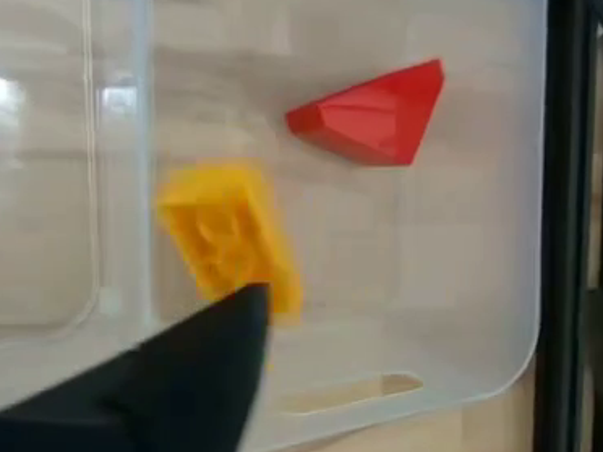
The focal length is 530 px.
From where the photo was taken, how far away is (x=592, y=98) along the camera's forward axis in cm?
29.2

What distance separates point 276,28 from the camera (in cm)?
23.2

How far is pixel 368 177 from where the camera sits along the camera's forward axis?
0.837 feet

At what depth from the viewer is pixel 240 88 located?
0.229 metres

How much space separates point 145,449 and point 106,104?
17.4 cm

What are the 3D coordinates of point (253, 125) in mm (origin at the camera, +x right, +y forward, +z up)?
(-20, 233, 44)

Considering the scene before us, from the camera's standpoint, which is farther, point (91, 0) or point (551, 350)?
point (551, 350)

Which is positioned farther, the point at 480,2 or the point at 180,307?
the point at 480,2

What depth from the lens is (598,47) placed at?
294 mm

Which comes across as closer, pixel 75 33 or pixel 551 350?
pixel 75 33

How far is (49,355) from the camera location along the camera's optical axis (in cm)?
21.3

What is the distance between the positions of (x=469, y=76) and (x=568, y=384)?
0.191m

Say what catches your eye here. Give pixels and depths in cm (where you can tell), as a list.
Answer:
- yellow brick [229,237]
- clear tray [508,167]
- red brick [370,109]: 20.9 cm

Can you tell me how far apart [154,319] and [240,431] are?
0.137 m

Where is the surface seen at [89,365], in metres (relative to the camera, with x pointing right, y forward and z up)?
(-0.080, 0.217, -0.054)

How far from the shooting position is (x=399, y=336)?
0.268 m

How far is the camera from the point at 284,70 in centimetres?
23.5

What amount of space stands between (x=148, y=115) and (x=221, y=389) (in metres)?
0.157
